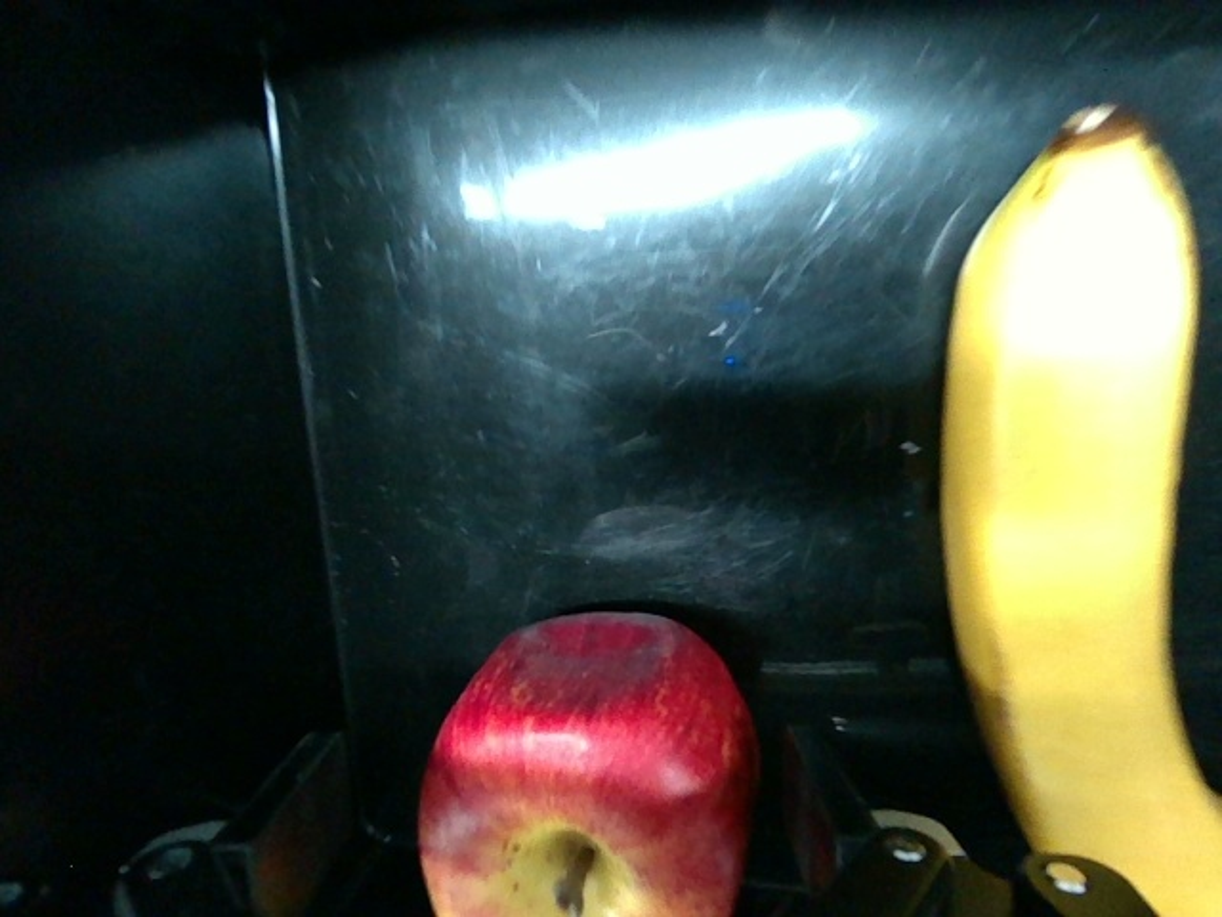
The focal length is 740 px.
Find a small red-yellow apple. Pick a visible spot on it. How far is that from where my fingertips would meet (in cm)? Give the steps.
Where the fingertips would meet: at (570, 746), depth ≈ 16.4 cm
Small red-yellow apple: at (590, 780), depth ≈ 12.5 cm
Ahead = object depth − fingertip depth = 12.5 − 16.4 = -3.9 cm
Right of the fingertips ≈ 0.6 cm
Down from the fingertips ≈ -0.9 cm
Total distance = √(ahead² + right² + down²) = √((-3.9)² + 0.6² + (-0.9)²) = 4.0 cm
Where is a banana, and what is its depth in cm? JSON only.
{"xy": [1070, 516], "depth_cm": 12.9}
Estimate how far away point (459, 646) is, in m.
0.20
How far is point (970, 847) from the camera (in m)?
0.18
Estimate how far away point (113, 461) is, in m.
0.14
